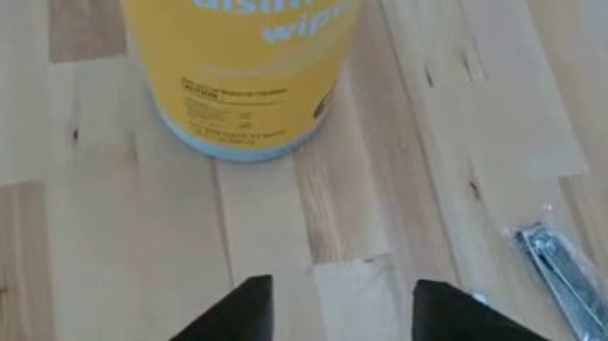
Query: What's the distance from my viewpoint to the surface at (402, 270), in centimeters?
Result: 29.6 centimeters.
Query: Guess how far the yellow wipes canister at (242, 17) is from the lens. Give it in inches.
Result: 7.4 inches.
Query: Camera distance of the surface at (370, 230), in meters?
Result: 0.303 meters.
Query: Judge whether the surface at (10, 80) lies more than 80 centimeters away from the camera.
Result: No.
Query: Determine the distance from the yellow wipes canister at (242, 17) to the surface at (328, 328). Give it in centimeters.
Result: 16.8 centimeters.
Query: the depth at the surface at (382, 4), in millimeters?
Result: 362 millimeters.
